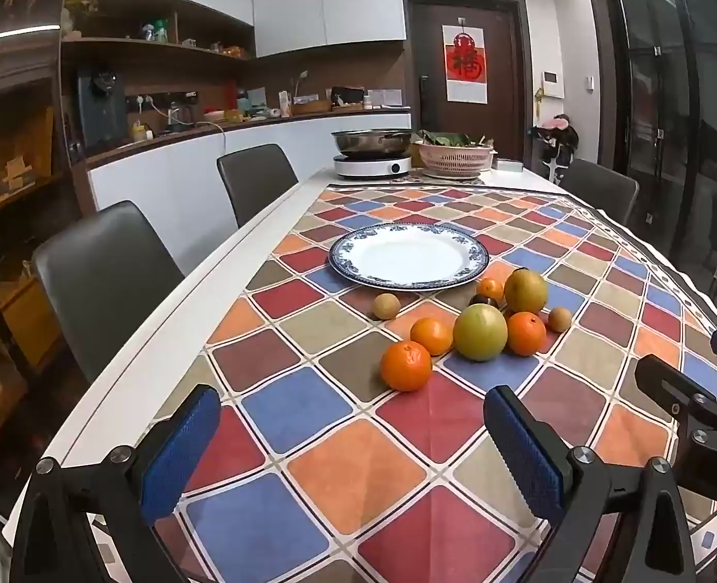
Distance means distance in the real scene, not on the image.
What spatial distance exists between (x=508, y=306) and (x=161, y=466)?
340 mm

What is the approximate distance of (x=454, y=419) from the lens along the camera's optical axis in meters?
0.21

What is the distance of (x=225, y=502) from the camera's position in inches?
6.23

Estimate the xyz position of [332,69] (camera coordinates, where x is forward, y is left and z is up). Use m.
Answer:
(1.903, 0.179, 1.607)

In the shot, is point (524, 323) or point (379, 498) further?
point (524, 323)

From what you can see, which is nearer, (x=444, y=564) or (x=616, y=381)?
(x=444, y=564)

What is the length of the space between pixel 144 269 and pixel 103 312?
0.17m

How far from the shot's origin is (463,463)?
17.9 cm

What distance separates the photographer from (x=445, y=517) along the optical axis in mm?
147

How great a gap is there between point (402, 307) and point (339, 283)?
0.09 m

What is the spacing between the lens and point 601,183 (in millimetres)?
720

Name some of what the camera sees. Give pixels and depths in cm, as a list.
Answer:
- blue-rimmed plate (409, 255): 44.1 cm
- counter (159, 344): 30.0 cm

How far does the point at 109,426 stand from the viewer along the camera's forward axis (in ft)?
0.66

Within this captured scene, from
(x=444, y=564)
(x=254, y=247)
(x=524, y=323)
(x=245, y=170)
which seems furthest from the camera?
(x=245, y=170)

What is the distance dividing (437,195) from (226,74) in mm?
2069

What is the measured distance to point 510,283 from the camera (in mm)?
302

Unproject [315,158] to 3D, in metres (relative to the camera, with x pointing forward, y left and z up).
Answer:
(2.013, 0.287, 0.899)

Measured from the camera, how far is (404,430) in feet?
0.68
